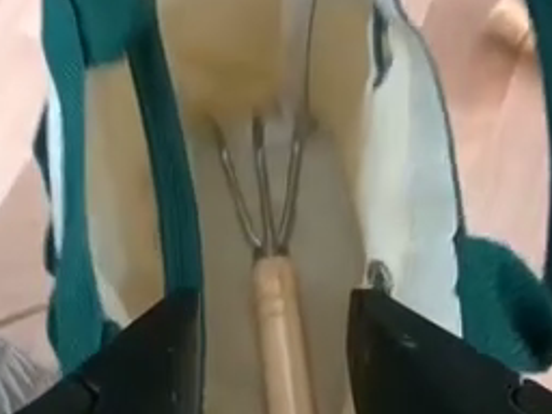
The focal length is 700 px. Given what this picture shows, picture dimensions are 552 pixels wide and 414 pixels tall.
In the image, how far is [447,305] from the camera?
0.436 ft

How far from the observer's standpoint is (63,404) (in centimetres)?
6.5

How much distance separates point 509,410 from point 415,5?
0.308 meters

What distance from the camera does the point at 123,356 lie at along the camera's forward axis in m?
0.078

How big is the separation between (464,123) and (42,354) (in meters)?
0.212

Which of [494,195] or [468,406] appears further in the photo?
[494,195]

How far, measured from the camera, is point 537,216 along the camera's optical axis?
0.308m

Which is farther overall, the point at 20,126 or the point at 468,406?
the point at 20,126

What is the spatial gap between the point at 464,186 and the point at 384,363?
0.772ft

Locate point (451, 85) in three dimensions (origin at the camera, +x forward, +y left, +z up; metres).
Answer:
(0.333, -0.081, 0.057)

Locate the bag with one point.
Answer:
(156, 59)

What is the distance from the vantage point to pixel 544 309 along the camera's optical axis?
138mm

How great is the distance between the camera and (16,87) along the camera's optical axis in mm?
337

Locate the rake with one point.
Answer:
(281, 350)

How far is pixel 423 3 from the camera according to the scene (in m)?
0.351

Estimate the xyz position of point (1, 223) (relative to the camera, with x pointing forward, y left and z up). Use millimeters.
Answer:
(309, 126, -7)

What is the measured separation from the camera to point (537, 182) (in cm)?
31.4

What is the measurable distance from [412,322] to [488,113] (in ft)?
0.830
